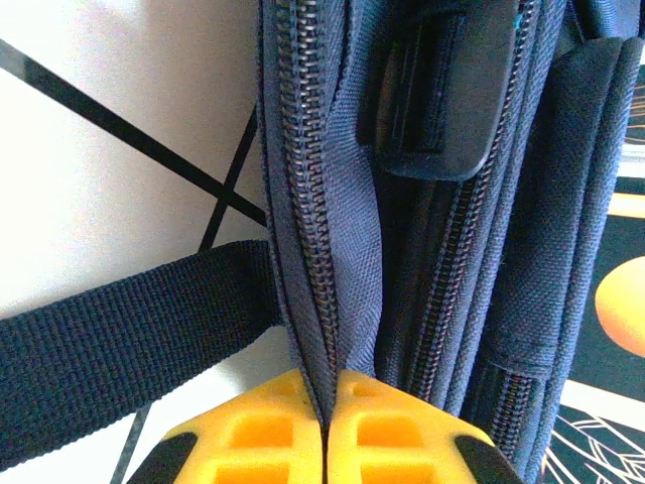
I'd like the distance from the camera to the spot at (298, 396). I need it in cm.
Roughly 7.7 cm
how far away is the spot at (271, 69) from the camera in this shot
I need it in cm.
Roughly 6.5 cm
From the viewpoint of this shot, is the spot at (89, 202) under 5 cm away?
No
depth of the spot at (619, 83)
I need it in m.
Roughly 0.089 m
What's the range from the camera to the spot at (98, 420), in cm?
Roughly 7.3 cm
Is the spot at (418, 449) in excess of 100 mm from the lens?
No
